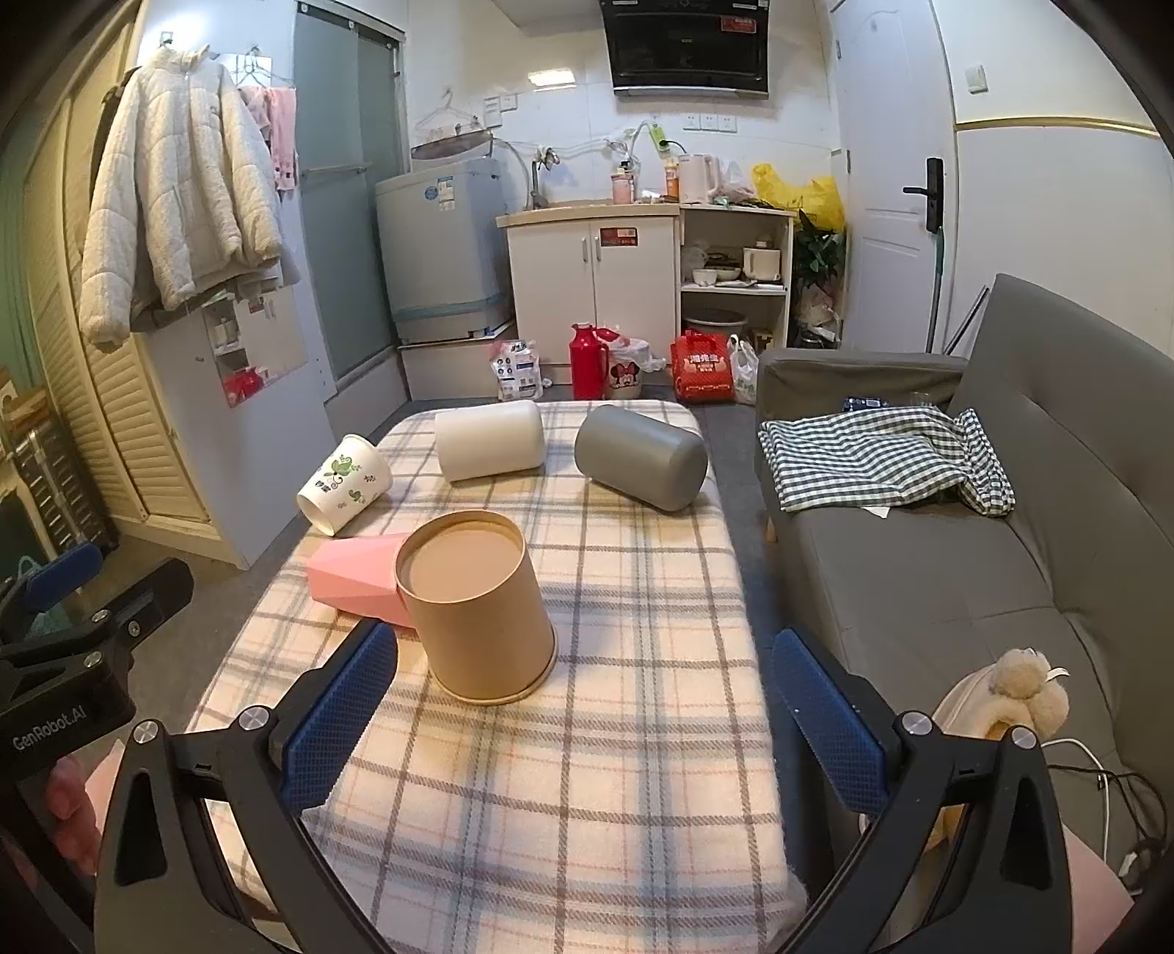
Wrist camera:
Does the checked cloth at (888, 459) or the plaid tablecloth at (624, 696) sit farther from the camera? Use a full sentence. Between the plaid tablecloth at (624, 696) and the checked cloth at (888, 459), the one that lies farther from the camera is the checked cloth.
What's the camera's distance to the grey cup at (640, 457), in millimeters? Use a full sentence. Looking through the camera, the grey cup at (640, 457) is about 372mm away.
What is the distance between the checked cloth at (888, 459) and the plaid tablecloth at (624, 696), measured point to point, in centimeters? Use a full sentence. The estimated distance from the plaid tablecloth at (624, 696) to the checked cloth at (888, 459) is 74.2cm.
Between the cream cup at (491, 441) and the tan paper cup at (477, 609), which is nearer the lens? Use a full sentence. Between the cream cup at (491, 441) and the tan paper cup at (477, 609), the nearer to the camera turns out to be the tan paper cup.
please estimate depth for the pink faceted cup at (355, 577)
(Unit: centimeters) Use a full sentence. In this image, the depth of the pink faceted cup at (355, 577) is roughly 27.2cm.
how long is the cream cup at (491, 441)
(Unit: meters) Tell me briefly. End to end, the cream cup at (491, 441) spans about 0.106m.
